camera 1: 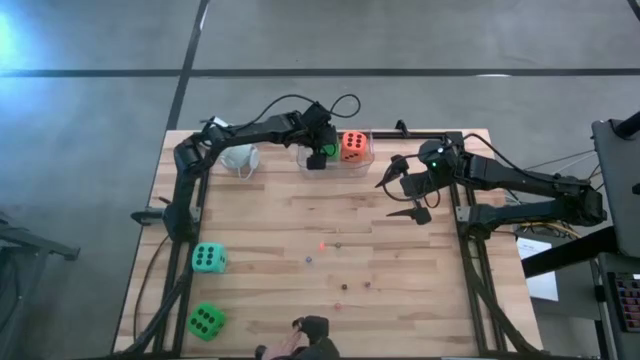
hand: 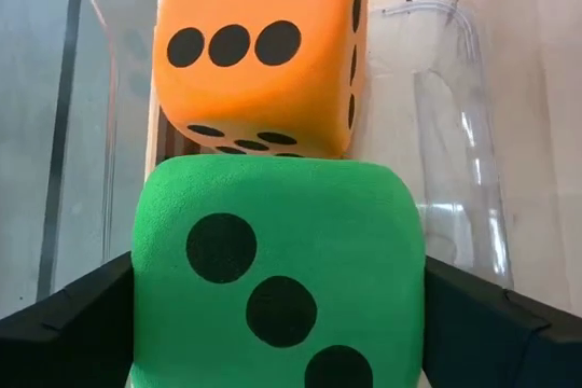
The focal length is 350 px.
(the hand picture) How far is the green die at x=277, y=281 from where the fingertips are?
2.5 centimeters
